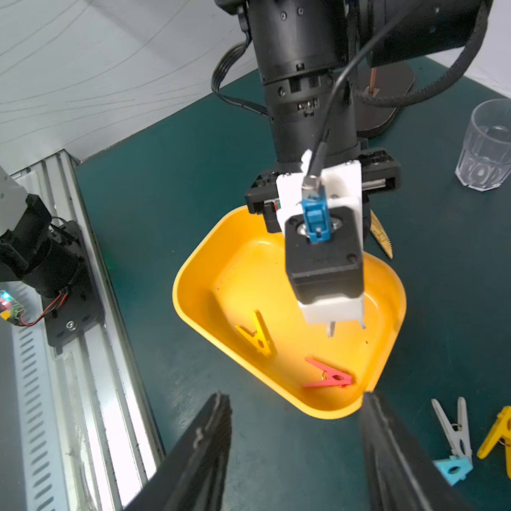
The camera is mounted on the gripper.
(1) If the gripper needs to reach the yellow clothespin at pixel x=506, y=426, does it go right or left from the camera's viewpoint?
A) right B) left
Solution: A) right
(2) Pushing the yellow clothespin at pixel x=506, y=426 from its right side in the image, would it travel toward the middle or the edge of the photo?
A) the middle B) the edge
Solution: A) the middle
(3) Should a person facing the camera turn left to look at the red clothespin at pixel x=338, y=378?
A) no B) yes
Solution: B) yes
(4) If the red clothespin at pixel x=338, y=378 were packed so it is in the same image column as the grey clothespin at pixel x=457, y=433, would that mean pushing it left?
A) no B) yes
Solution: A) no
